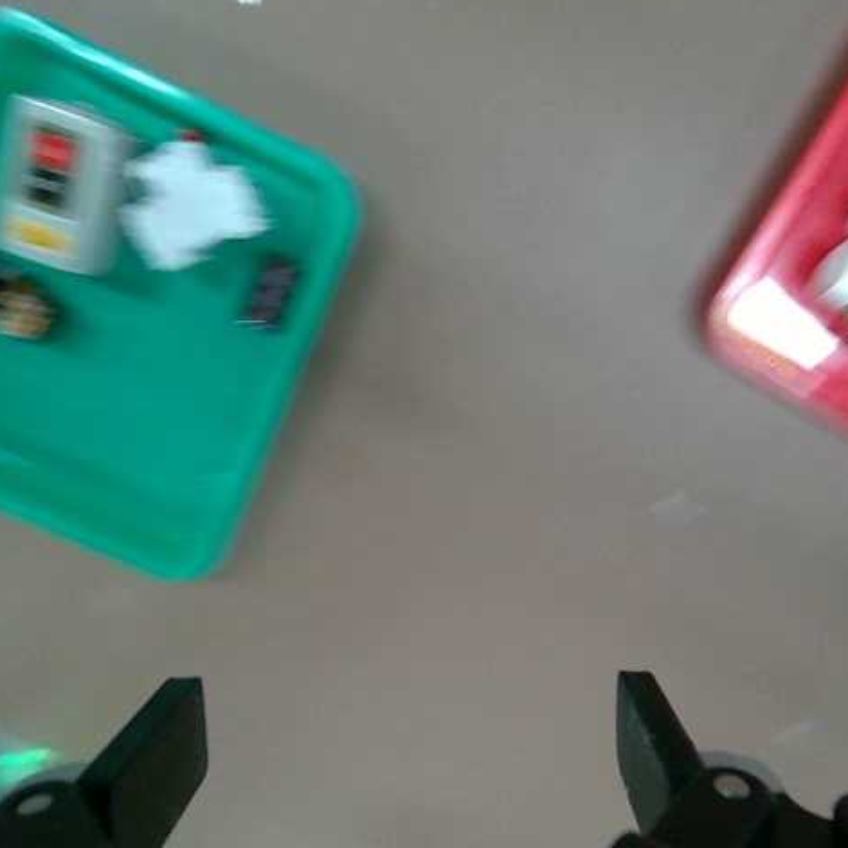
| jaws-to-green tray @ (119, 433) translation (inches; positive means right and up and forward) | [-10, 1, 14] |
